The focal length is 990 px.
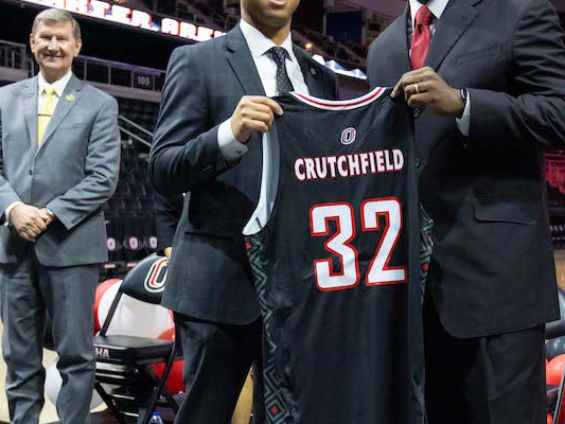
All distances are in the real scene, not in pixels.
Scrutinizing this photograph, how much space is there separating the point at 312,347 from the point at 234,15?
73.1 ft

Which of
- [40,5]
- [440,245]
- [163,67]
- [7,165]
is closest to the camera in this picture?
[440,245]

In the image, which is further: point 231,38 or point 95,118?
point 95,118

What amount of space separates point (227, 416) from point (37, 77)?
2.22 metres

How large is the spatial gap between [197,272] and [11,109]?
1.95 meters

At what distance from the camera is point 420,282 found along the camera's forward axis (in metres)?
2.10

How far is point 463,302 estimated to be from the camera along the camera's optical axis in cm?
208

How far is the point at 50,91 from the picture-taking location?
13.1ft

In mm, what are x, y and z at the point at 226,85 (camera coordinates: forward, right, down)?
(2358, -130, -296)

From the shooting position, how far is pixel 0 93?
3997mm

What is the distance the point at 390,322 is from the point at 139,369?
243 centimetres

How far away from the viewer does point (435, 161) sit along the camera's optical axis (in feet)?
7.11

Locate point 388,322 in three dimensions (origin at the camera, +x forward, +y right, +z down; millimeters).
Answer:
(2198, 238, 249)

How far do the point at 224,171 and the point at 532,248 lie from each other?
70 cm

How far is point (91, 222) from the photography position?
12.8 feet

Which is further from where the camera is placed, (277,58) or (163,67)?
(163,67)

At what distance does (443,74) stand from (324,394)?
0.75m

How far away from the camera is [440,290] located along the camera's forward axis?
2.12 m

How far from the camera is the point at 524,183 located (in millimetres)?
2108

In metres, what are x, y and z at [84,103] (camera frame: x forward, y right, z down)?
(3.97, -0.77, -0.42)

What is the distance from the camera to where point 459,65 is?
2.13m

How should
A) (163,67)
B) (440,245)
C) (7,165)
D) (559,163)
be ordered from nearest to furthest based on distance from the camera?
(440,245)
(7,165)
(163,67)
(559,163)
